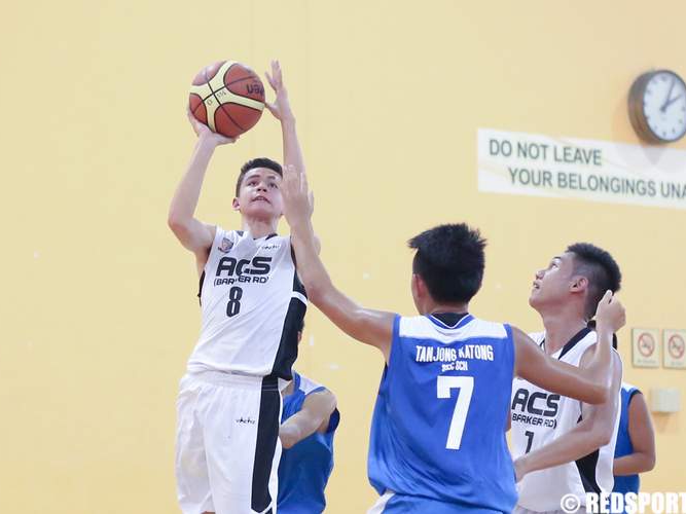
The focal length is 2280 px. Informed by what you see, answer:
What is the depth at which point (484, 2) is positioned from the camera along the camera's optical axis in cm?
1471

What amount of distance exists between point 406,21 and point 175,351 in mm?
2878

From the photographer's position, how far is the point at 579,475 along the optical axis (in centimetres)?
786

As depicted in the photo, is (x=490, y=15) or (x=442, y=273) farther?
(x=490, y=15)

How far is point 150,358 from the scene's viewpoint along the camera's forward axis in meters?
12.5

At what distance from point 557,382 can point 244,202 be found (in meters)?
3.07

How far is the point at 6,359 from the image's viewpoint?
1188 centimetres

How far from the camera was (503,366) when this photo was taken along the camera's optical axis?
6209mm

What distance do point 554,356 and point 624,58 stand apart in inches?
297

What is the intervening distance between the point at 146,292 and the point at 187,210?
12.9 ft

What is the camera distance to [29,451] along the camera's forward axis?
38.9 feet

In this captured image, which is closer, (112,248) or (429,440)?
(429,440)

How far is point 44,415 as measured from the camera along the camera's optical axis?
11961 millimetres

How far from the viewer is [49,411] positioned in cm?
1198

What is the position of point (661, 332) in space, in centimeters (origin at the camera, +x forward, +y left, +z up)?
(1516, -212, -50)

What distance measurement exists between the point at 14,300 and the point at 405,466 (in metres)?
6.25

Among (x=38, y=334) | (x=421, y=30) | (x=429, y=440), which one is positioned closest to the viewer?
(x=429, y=440)

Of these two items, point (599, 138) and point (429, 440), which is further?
point (599, 138)

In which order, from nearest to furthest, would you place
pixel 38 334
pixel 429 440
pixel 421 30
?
1. pixel 429 440
2. pixel 38 334
3. pixel 421 30

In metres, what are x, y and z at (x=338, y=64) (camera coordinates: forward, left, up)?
(13.74, 0.02, 1.16)

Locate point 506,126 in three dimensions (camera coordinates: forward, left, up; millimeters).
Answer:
(14706, -1055, 840)

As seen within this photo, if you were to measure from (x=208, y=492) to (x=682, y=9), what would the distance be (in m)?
8.25

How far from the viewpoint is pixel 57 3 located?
495 inches
